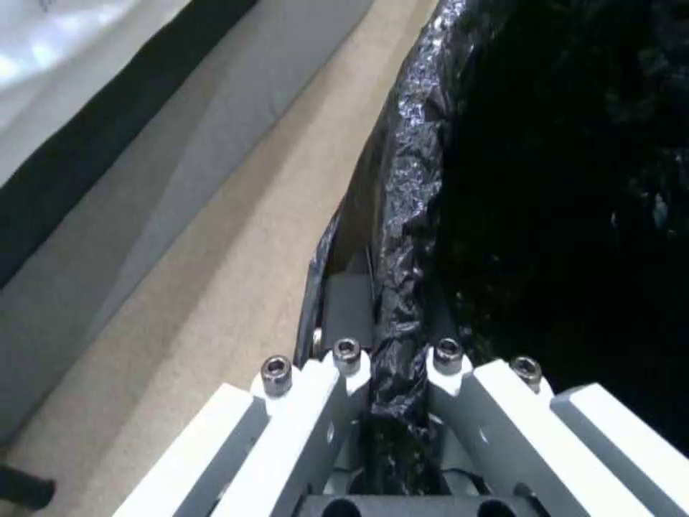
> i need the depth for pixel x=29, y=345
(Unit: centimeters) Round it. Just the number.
47
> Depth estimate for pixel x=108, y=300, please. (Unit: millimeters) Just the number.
543
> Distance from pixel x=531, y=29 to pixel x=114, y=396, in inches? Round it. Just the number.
23
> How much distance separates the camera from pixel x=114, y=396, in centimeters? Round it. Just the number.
49
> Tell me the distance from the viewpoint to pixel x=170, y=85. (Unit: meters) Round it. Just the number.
0.48
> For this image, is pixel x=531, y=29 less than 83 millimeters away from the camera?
No.
